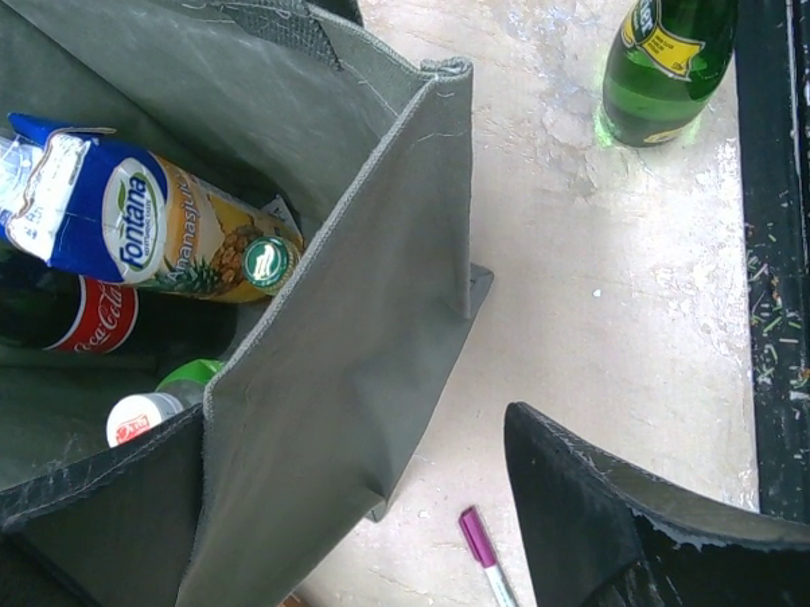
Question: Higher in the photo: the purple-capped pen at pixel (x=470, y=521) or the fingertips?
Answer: the fingertips

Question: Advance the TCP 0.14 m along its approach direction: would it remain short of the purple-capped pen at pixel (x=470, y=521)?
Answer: no

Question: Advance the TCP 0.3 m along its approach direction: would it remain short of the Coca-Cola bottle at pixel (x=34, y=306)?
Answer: no

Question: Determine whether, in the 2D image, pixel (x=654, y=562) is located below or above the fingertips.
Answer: below

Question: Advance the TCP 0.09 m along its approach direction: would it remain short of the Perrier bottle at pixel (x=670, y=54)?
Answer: yes

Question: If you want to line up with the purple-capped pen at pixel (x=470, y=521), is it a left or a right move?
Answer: right

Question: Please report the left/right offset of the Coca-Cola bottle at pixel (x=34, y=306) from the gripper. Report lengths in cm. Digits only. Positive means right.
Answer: -19.0

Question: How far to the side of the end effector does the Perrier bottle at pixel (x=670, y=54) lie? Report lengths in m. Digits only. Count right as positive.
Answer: +0.161

